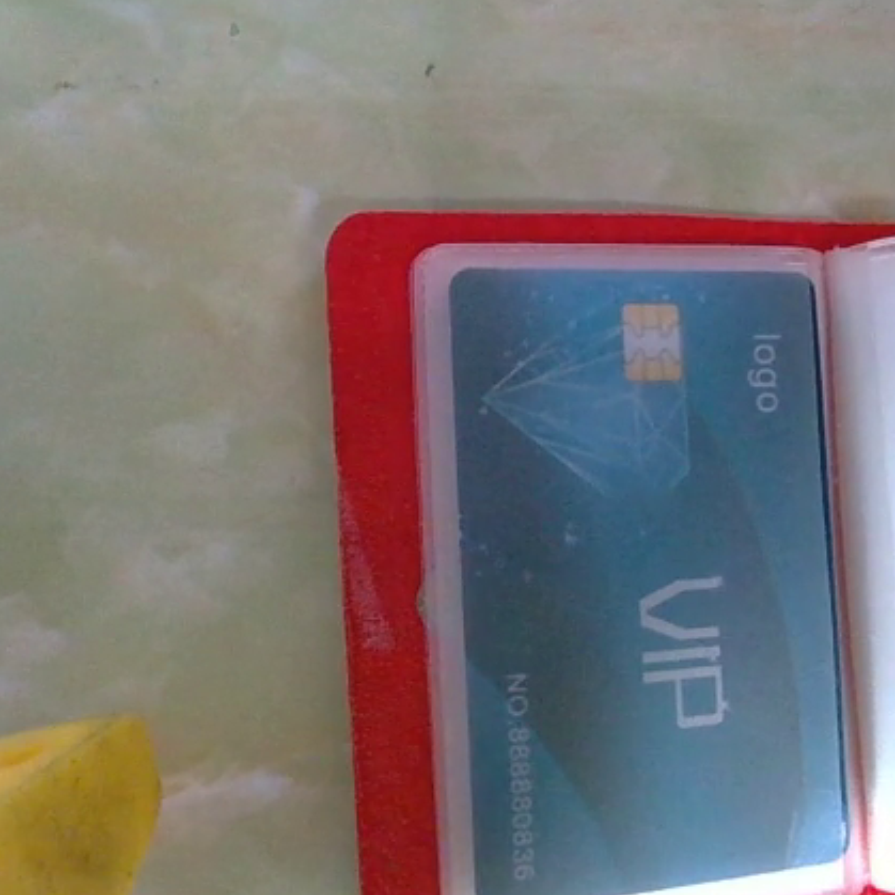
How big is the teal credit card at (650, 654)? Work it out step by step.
Physical size ≈ 8.5 cm
Endpoints: (630, 270), (663, 886)
Apparent size = √((663 - 630)² + (886 - 270)²) = 617 px
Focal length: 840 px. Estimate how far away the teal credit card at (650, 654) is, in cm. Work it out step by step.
Distance = focal length × physical size / apparent size = 840 × 8.5 / 617 = 11.6 cm
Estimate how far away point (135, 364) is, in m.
0.116
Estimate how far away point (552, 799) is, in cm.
11.2
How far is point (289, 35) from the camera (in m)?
0.123
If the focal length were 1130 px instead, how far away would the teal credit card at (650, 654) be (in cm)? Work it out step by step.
Distance = focal length × physical size / apparent size = 1130 × 8.5 / 617 = 15.6 cm
